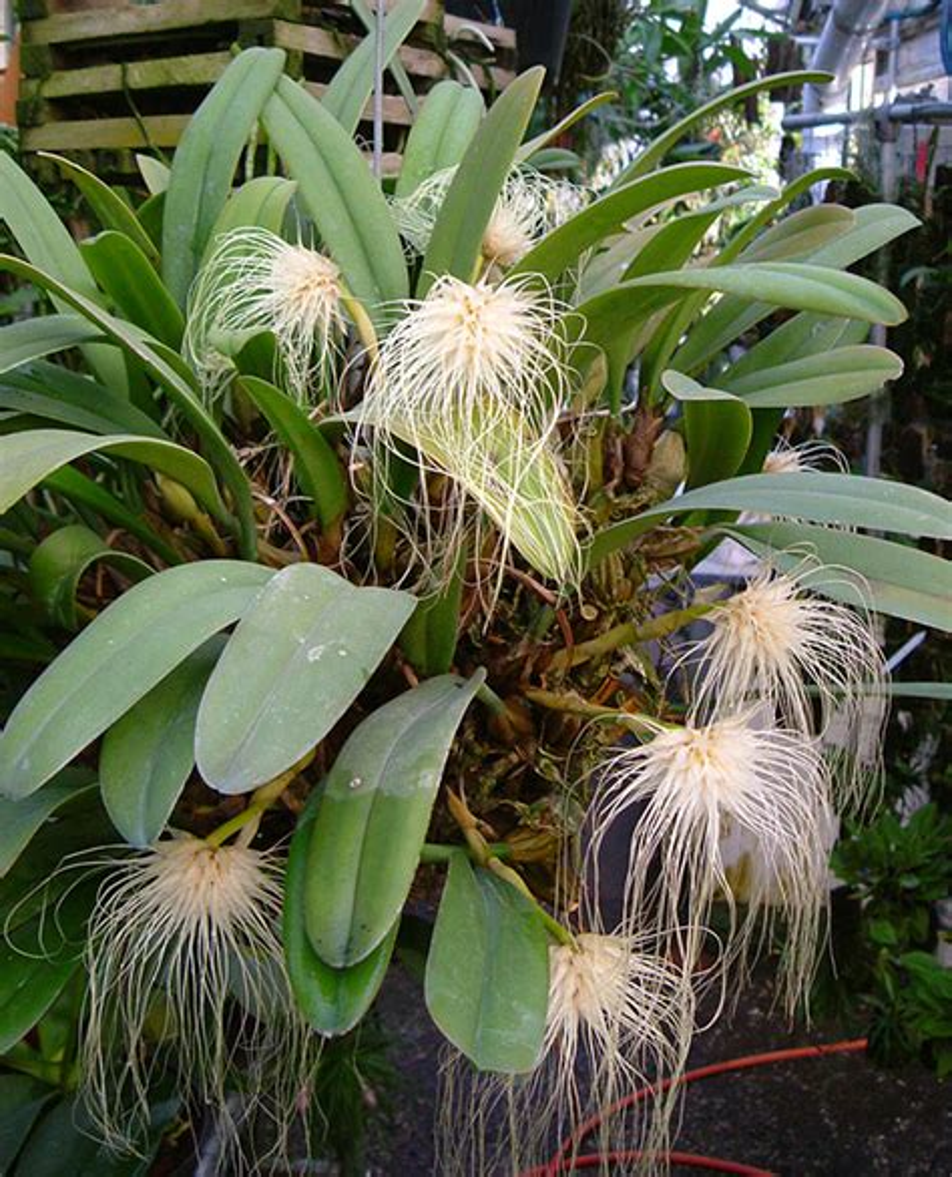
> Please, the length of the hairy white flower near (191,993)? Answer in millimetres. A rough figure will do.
Roughly 197 mm
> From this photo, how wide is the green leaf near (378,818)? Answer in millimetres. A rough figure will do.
Roughly 57 mm
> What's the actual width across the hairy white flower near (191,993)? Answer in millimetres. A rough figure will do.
Roughly 118 mm
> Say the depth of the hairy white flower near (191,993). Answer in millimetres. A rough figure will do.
Roughly 1107 mm
